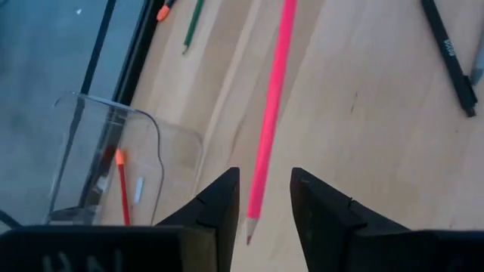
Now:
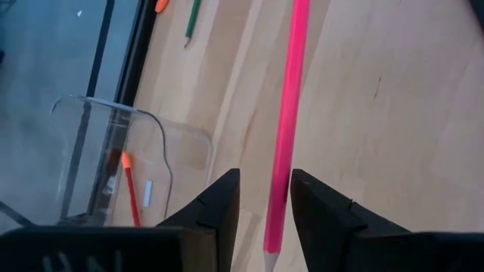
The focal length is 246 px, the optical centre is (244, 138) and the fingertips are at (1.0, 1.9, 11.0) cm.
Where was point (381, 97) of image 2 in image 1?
[356, 111]
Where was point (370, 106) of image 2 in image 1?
[347, 118]
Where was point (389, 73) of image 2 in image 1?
[364, 90]
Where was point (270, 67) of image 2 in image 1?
[260, 77]
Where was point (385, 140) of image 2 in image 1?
[358, 148]
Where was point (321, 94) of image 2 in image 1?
[304, 104]
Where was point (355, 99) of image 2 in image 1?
[334, 110]
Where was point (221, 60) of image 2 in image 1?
[215, 68]
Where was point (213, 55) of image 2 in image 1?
[208, 63]
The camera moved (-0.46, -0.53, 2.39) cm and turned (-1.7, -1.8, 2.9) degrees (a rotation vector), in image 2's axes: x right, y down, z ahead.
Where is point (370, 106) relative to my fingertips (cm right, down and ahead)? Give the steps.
In image 1: (347, 118)
Lens distortion: small
Without the rotation = (347, 118) rotated by (1.7, 1.8, -2.9) degrees = (355, 105)
Shift in x = 355 - 370 = -15 px
Pixels from centre = 355 - 244 = 111 px
Depth = (focal length * move right - pixels from centre * move ahead) / shift = (246 * (-0.46) - 111 * 2.39) / (-15) = (-113.16 - 265.29) / (-15) = -378.45 / (-15) = 25.2 cm
Right of the camera ≈ 13.1 cm
Down from the camera ≈ -3.3 cm
Offset = (right, down, depth) - fingertips = (13.1, -3.3, 25.2) - (1.0, 1.9, 11.0) = (12.1, -5.2, 14.2) cm
Between the fingers? no
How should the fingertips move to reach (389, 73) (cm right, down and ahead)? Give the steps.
In image 1: (364, 90)
Lens distortion: small
Without the rotation = (364, 90) rotated by (1.7, 1.8, -2.9) degrees = (372, 75)
Shift in x = 372 - 389 = -17 px
Pixels from centre = 372 - 244 = 128 px
Depth = (focal length * move right - pixels from centre * move ahead) / shift = (246 * (-0.46) - 128 * 2.39) / (-17) = (-113.16 - 305.92) / (-17) = -419.08 / (-17) = 24.7 cm
Right of the camera ≈ 14.9 cm
Down from the camera ≈ -6.6 cm
Offset = (right, down, depth) - fingertips = (14.9, -6.6, 24.7) - (1.0, 1.9, 11.0) = (13.9, -8.5, 13.7) cm
Between the fingers? no
